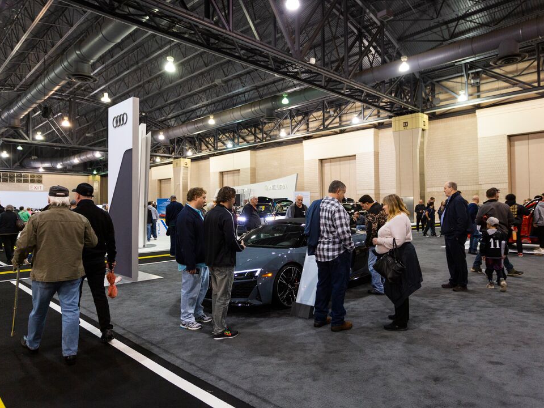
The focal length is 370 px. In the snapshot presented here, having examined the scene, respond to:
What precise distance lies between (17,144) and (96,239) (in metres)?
39.1

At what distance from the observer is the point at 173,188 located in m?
32.2

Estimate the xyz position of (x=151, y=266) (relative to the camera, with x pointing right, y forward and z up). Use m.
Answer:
(-2.88, 8.97, -1.49)

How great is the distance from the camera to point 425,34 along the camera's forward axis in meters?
13.8

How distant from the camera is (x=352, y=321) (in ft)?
14.7

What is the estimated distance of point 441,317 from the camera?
453 centimetres

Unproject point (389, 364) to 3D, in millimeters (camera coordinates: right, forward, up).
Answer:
(1041, 3239, -1420)

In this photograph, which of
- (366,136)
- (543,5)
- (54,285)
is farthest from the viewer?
(366,136)

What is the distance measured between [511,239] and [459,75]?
33.5 ft

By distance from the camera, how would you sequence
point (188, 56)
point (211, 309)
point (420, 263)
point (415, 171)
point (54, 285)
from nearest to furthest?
point (54, 285) < point (211, 309) < point (420, 263) < point (188, 56) < point (415, 171)

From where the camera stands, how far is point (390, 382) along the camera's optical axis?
2899 mm

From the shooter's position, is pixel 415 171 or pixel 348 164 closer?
pixel 415 171

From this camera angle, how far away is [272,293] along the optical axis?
15.9 ft

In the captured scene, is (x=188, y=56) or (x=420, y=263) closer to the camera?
(x=420, y=263)

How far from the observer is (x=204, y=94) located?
2057 cm

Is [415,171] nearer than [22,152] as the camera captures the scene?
Yes

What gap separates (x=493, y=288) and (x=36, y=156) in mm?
42915

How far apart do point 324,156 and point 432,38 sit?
10.2 metres

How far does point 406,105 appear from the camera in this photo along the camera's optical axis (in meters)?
16.5

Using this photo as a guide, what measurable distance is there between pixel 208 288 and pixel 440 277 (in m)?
4.44

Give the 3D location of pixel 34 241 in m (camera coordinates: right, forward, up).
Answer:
(-2.06, 3.29, -0.33)

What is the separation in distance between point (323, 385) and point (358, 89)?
42.3 ft

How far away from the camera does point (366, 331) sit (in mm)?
4108
